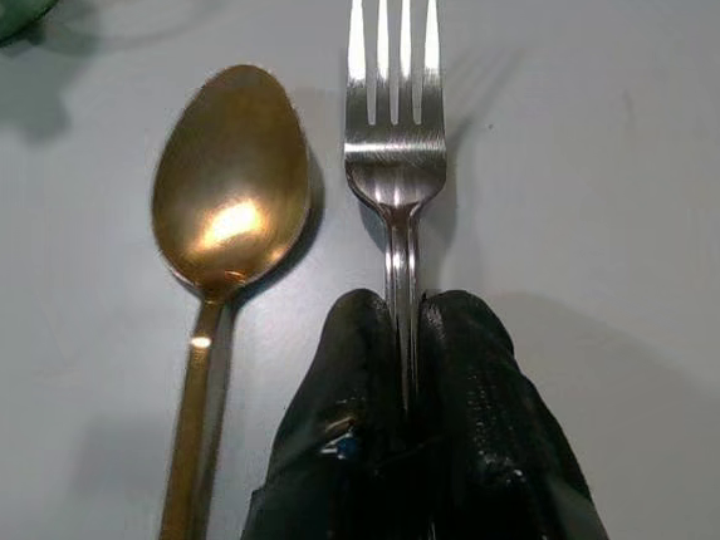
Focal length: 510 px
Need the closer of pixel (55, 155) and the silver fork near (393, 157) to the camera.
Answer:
The silver fork near (393, 157).
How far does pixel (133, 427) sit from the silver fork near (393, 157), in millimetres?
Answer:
82 millimeters.
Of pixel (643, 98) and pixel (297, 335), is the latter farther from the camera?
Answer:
No.
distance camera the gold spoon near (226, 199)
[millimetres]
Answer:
120 millimeters.
